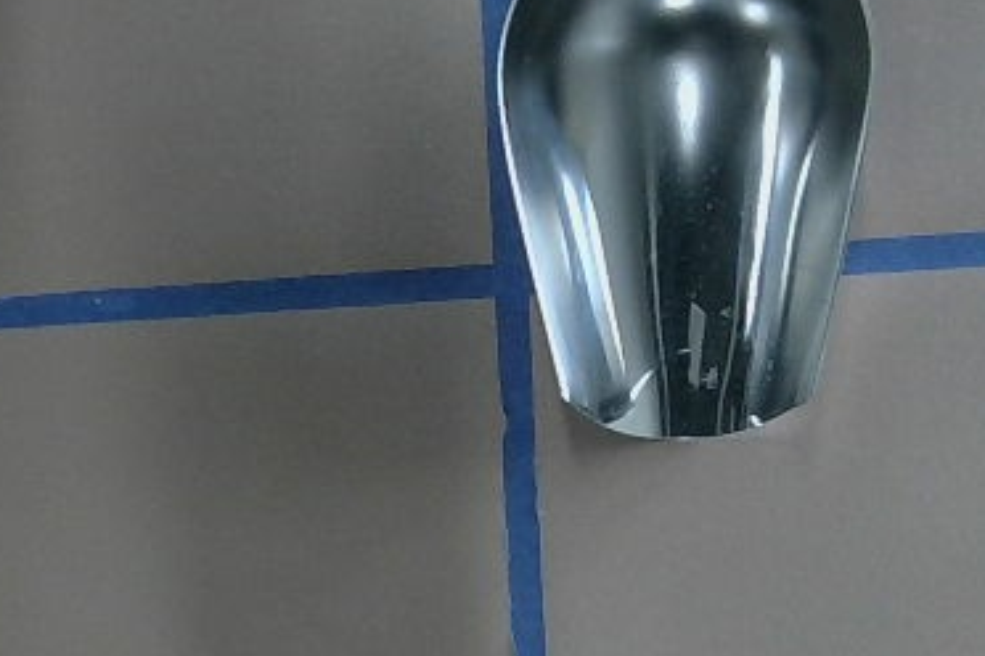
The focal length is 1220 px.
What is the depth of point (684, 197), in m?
0.33
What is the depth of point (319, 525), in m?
0.37
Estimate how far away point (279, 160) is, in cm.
37.1
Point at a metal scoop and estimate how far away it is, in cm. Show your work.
Location: (684, 194)
Endpoints: (499, 92), (869, 92)
Span in pixels = 869 − 499 = 370 px
True span ≈ 9.6 cm
Depth = focal length × true span ÷ span in pixels = 1220 × 9.6 ÷ 370 = 31.7 cm
